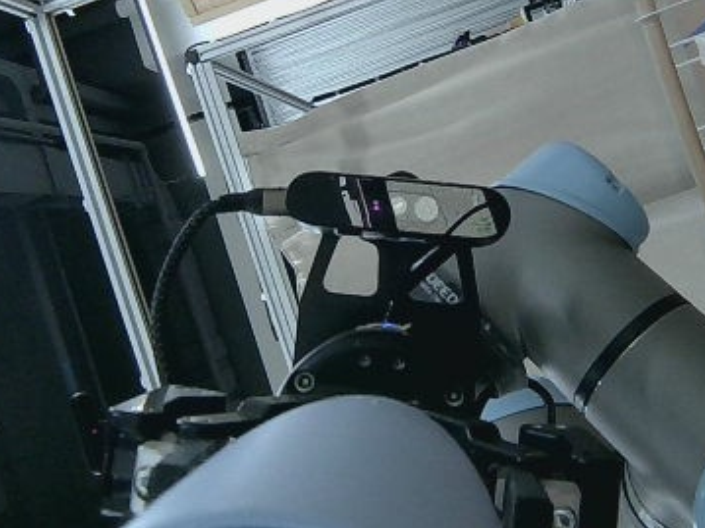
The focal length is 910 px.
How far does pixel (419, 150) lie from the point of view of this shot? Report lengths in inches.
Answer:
Pixel (419, 150) lies at roughly 74.3 in from the camera.
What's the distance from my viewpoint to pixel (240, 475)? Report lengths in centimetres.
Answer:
Measured from the camera, pixel (240, 475) is 14.7 cm away.
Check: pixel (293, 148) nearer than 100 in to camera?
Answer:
Yes
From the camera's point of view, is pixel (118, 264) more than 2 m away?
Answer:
No
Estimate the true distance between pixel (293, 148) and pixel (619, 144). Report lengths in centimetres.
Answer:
From pixel (293, 148) to pixel (619, 144) it is 69.3 cm.
